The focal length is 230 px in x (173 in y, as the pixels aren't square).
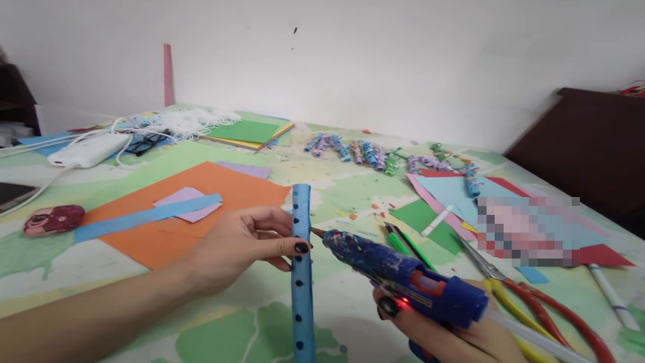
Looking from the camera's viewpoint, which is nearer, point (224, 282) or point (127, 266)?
point (224, 282)

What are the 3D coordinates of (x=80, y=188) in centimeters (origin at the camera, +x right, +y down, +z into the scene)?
(-38.4, 1.7, 31.7)

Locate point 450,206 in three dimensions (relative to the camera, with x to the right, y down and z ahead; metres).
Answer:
(0.240, 0.060, 0.495)

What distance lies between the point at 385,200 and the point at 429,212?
0.258 ft

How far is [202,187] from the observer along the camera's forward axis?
1.242 feet

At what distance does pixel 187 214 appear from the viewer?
0.317 metres

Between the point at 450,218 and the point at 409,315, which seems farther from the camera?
the point at 450,218

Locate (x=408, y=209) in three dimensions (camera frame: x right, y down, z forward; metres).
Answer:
(0.153, 0.065, 0.460)

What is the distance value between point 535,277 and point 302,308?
35.0 centimetres

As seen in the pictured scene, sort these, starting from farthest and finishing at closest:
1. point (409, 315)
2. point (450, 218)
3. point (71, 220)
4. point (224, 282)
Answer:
point (450, 218)
point (71, 220)
point (224, 282)
point (409, 315)

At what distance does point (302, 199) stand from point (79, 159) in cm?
44.9

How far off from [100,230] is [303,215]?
0.909ft

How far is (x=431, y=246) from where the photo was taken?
0.382 metres

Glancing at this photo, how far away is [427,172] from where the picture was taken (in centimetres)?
59.4

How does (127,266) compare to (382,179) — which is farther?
(382,179)

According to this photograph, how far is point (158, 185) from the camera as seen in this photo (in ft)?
1.193

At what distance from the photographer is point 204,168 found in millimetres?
438

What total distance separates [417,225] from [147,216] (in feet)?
1.371

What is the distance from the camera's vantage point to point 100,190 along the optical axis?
32.3cm

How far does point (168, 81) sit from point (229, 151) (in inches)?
21.82

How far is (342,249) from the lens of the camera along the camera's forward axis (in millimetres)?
183

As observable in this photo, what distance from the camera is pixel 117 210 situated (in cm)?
29.9

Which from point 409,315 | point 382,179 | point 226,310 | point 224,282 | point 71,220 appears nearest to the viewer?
point 409,315
